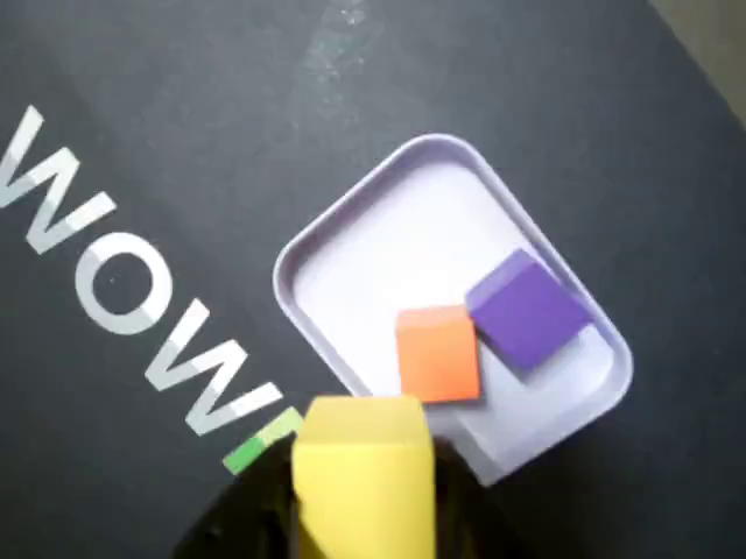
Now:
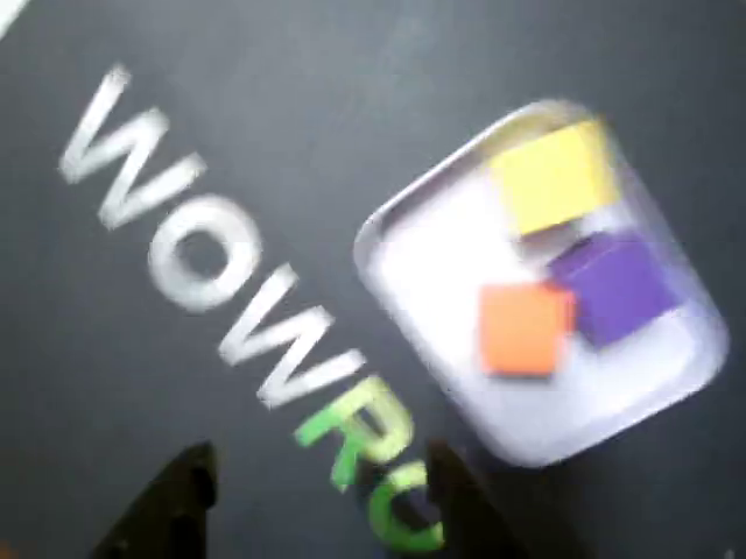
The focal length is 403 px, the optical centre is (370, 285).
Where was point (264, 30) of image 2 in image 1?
[179, 56]
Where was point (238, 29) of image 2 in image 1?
[154, 55]
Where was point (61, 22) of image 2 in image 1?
out of view
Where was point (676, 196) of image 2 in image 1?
[595, 218]
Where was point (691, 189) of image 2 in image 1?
[611, 210]
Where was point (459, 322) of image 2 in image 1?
[382, 346]
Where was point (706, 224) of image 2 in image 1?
[629, 245]
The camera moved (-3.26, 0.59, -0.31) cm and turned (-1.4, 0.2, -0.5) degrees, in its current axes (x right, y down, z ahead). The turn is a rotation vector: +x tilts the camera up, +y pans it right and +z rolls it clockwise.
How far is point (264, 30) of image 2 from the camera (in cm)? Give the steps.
Match in image 1: (179, 56)
Lens distortion: small
With the camera's turn undone = (179, 56) rotated by (1.4, -0.2, 0.5) degrees = (177, 41)
Shift in x = 177 - 264 = -87 px
Pixels from centre = 177 - 370 = -193 px
Depth = (focal length × move right - pixels from centre × move ahead) / shift = (403 × (-3.26) - (-193) × (-0.31)) / (-87) = (-1313.78 - 59.83) / (-87) = -1373.61 / (-87) = 15.8 cm
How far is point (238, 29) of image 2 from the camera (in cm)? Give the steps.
Match in image 1: (154, 55)
Lens distortion: small
With the camera's turn undone = (154, 55) rotated by (1.4, -0.2, 0.5) degrees = (151, 39)
Shift in x = 151 - 238 = -87 px
Pixels from centre = 151 - 370 = -219 px
Depth = (focal length × move right - pixels from centre × move ahead) / shift = (403 × (-3.26) - (-219) × (-0.31)) / (-87) = (-1313.78 - 67.89) / (-87) = -1381.67 / (-87) = 15.9 cm
